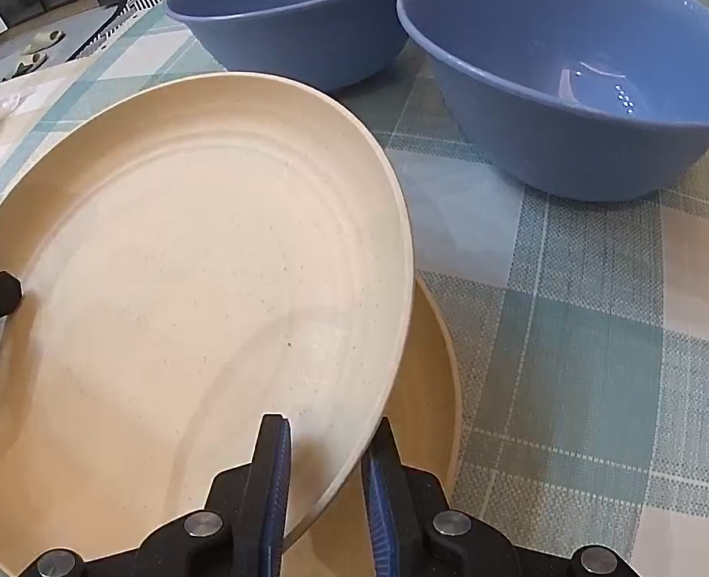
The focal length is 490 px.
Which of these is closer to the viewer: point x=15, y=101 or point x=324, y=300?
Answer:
point x=324, y=300
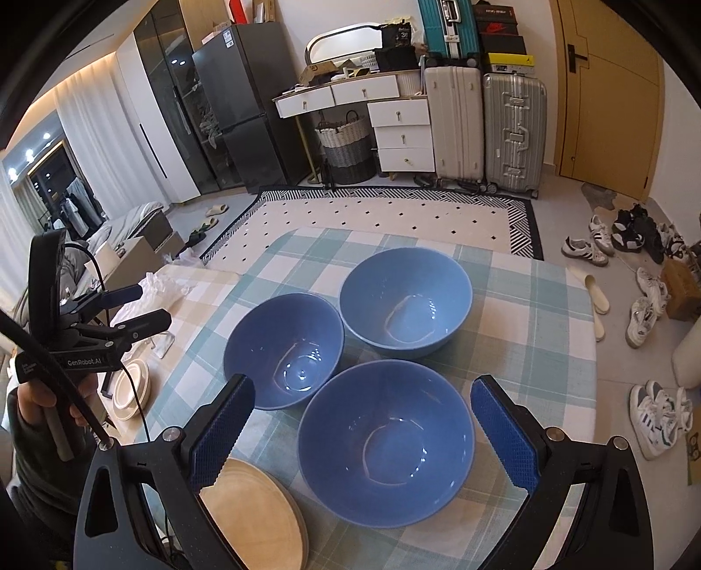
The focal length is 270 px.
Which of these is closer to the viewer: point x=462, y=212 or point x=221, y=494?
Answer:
point x=221, y=494
